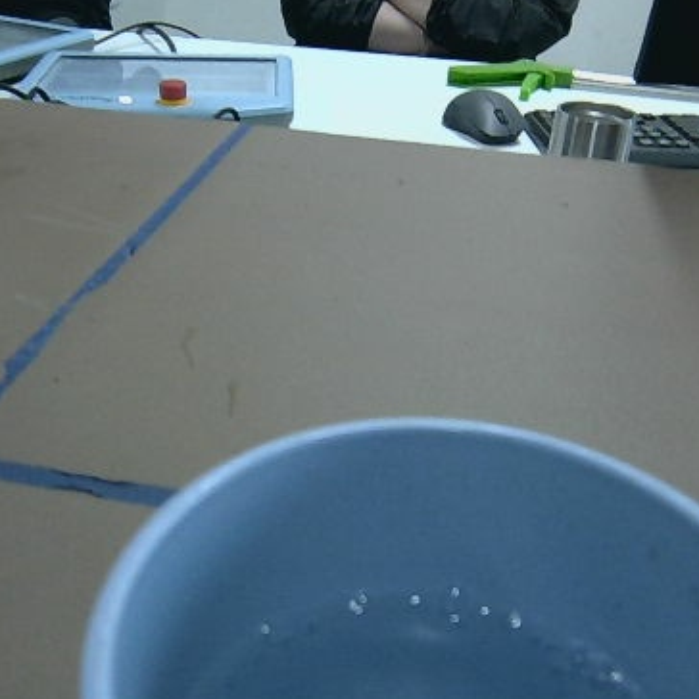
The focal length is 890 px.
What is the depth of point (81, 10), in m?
1.628
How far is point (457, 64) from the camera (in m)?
1.215
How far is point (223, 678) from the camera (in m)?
0.197
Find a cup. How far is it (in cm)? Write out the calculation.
Pixel: (588, 129)
Edges: (552, 126), (630, 134)
Size in the image = sqrt((630 - 552)^2 + (134 - 126)^2) = 78 px
True size ≈ 5.6 cm
Distance from the camera = focal length * true size / size in the image = 890 * 5.6 / 78 = 63.9 cm
